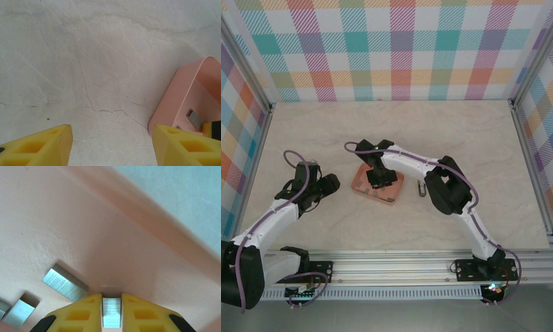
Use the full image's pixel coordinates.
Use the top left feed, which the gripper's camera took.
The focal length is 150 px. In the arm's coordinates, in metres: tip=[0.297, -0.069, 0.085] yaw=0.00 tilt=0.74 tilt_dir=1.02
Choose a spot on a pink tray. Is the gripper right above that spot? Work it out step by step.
Pink tray: pixel (180, 99)
Going straight down, the gripper lands at: (84, 119)
Error right in the picture ≈ 0.095 m
Error up in the picture ≈ 0.021 m
Picture right, in the arm's axes = (cos(yaw), sin(yaw)) = (cos(0.00), sin(0.00)) = (1.000, 0.000)
Picture up, in the arm's axes = (-sin(yaw), cos(yaw)) = (0.000, 1.000)
Move = error right × picture right + error up × picture up = 0.095 × (1.000, 0.000) + 0.021 × (0.000, 1.000) = (0.095, 0.021) m
New position = tip + move = (0.297, -0.069) + (0.095, 0.021) = (0.392, -0.048) m
Length of the move = √(0.095² + 0.021²) = 0.097 m
Lined up (within 0.02 m)? 0.097 ≥ 0.02, so no
